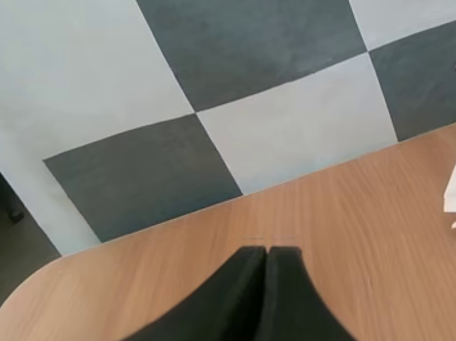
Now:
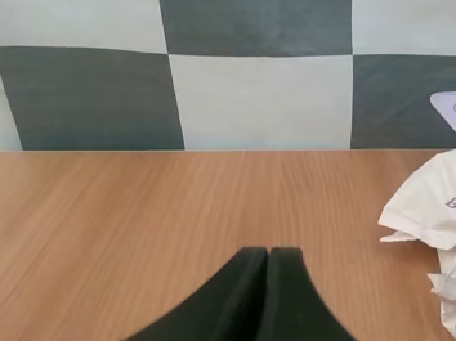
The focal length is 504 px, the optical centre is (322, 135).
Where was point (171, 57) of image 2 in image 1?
[200, 114]
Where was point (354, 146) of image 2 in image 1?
[402, 137]
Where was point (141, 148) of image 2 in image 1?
[203, 207]
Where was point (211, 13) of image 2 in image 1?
[221, 60]
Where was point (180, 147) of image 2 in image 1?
[238, 194]
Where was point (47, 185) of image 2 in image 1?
[129, 270]
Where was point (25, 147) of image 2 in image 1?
[102, 239]
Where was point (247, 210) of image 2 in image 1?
[316, 235]
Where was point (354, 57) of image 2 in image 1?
[370, 53]
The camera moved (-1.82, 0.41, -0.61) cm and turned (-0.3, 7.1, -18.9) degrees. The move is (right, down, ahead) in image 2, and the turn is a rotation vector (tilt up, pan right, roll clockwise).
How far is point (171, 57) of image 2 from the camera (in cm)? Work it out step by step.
Match in image 1: (200, 114)
Lens distortion: small
With the camera's turn undone = (200, 114) rotated by (0.3, -7.1, 18.9) degrees = (147, 60)
Parallax in x = 147 - 171 = -24 px
Pixels from centre = 147 - 322 = -175 px
Depth = (focal length × move right - pixels from centre × move ahead) / parallax = (504 × (-1.82) - (-175) × (-0.61)) / (-24) = (-917.28 - 106.75) / (-24) = -1024.03 / (-24) = 42.7 cm
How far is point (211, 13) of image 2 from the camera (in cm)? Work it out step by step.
Match in image 1: (221, 60)
Lens distortion: small
With the camera's turn undone = (221, 60) rotated by (0.3, -7.1, 18.9) degrees = (187, 15)
Parallax in x = 187 - 211 = -24 px
Pixels from centre = 187 - 322 = -135 px
Depth = (focal length × move right - pixels from centre × move ahead) / parallax = (504 × (-1.82) - (-135) × (-0.61)) / (-24) = (-917.28 - 82.35) / (-24) = -999.63 / (-24) = 41.7 cm
